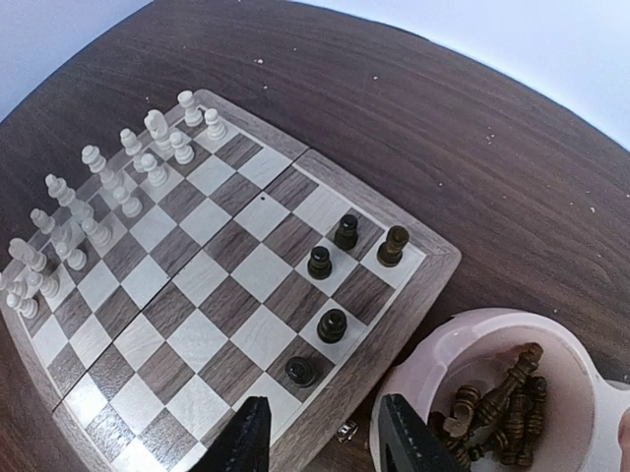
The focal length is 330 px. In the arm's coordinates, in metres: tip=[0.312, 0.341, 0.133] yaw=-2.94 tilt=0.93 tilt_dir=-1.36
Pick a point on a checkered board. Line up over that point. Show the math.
Checkered board: at (182, 320)
Going straight down, the gripper lands at: (327, 408)
Gap right in the image ~ -0.092 m
Gap up in the image ~ 0.051 m
Image right, in the arm's axes = (cos(yaw), sin(yaw)) = (cos(-2.94), sin(-2.94)) = (-0.980, -0.200)
Image up, in the arm's axes = (-sin(yaw), cos(yaw)) = (0.200, -0.980)
Move = gap right * image right + gap up * image up = -0.092 * (-0.980, -0.200) + 0.051 * (0.200, -0.980) = (0.100, -0.032) m
Target = tip + move = (0.312, 0.341) + (0.100, -0.032) = (0.412, 0.309) m
Distance to move = sqrt(0.100**2 + (-0.032)**2) = 0.105 m
Already lined up (within 0.02 m)? 0.105 >= 0.02, so no
